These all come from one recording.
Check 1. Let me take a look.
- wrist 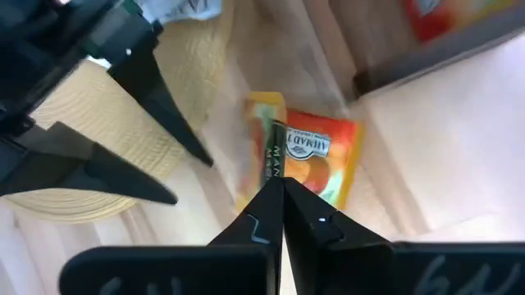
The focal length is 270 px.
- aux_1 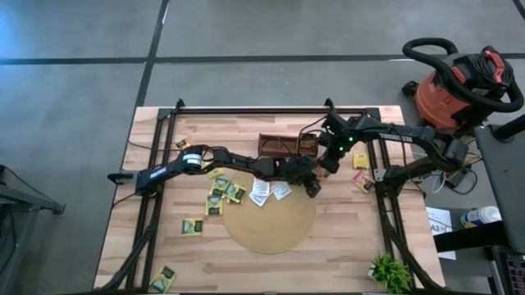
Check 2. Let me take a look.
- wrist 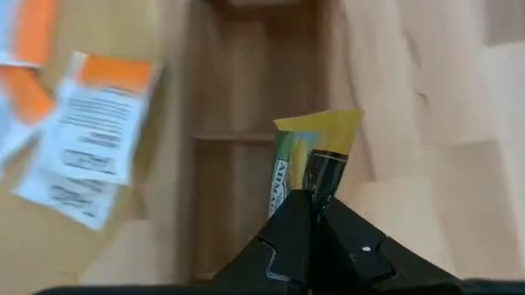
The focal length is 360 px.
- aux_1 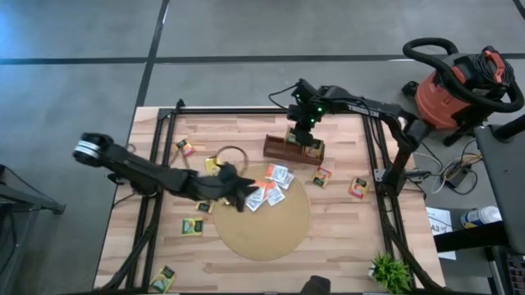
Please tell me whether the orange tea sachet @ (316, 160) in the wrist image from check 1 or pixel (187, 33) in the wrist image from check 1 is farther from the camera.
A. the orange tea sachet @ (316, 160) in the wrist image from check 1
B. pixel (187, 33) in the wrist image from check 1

B.

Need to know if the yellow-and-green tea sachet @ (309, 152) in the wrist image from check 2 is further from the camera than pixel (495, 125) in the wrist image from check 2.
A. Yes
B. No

B.

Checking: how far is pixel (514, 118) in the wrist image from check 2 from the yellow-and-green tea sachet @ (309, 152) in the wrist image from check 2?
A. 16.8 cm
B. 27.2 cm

A.

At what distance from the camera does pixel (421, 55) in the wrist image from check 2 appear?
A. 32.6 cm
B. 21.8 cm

B.

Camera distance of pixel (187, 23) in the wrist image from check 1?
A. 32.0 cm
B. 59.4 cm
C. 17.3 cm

C.

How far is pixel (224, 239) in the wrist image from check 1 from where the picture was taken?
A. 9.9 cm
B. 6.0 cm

B.

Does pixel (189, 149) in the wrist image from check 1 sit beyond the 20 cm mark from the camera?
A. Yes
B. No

B.

